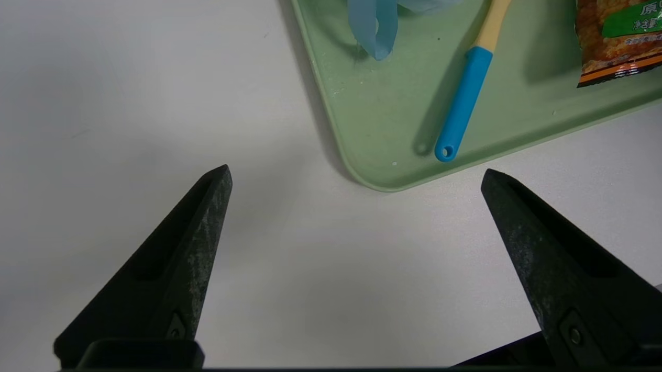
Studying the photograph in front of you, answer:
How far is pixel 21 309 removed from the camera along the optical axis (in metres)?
0.206

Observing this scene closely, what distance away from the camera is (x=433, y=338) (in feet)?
0.798

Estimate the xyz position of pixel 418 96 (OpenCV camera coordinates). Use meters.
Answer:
(0.058, -0.059, 0.222)

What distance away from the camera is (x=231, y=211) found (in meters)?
0.217

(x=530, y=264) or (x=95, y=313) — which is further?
(x=530, y=264)

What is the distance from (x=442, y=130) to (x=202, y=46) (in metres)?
0.157

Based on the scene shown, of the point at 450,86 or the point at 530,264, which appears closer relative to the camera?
the point at 530,264

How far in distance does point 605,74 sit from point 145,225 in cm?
29.8

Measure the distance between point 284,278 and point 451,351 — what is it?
13.5 cm

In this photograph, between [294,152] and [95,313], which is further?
[294,152]

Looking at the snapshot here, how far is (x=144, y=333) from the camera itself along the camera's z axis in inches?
2.46

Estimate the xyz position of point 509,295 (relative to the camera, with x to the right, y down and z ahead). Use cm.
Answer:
(13.2, 8.1, 24.8)

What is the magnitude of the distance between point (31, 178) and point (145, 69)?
95 mm

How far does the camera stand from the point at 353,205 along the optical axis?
0.227m

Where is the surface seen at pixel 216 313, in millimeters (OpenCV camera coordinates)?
(-76, 84, 221)

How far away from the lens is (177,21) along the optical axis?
203 millimetres

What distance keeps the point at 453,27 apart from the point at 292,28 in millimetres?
105

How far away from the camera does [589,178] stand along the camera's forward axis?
247mm

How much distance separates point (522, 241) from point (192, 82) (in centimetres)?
19.5

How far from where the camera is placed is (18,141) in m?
0.198

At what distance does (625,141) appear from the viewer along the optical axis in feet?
0.812

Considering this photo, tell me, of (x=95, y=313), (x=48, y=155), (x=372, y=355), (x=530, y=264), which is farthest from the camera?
(x=372, y=355)

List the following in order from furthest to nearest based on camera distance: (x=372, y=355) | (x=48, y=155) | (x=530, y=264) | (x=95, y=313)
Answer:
(x=372, y=355), (x=48, y=155), (x=530, y=264), (x=95, y=313)
